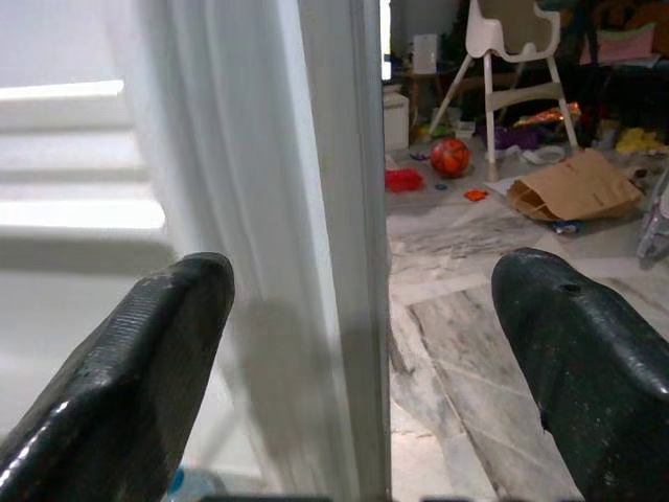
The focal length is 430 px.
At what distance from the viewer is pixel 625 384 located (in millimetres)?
60

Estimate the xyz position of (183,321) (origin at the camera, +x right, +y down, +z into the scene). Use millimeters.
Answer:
(-26, 12, 72)

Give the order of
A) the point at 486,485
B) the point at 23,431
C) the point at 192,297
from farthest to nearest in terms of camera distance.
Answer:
the point at 486,485
the point at 192,297
the point at 23,431

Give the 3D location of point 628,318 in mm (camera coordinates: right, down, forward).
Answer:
(46, 11, 67)

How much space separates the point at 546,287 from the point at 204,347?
67 mm

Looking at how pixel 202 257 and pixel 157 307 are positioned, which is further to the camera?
pixel 202 257

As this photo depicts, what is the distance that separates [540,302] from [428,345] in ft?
3.575

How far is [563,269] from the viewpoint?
0.082 metres

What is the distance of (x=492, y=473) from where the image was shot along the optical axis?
0.841 m

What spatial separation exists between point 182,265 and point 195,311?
0.015 m

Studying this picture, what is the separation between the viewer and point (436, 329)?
116.8cm

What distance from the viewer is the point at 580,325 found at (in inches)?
2.76

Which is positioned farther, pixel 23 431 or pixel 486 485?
pixel 486 485

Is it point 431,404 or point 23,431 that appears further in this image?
point 431,404

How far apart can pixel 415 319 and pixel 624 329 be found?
1174 millimetres

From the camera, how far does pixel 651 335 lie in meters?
0.064

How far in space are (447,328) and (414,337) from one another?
0.099m

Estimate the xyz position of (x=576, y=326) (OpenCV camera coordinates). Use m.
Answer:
(0.040, 0.013, 0.071)

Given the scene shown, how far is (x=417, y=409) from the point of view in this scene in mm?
970

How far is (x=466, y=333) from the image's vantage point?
1.152 m

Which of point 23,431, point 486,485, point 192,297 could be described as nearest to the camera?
point 23,431

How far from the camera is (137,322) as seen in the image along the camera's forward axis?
64 millimetres
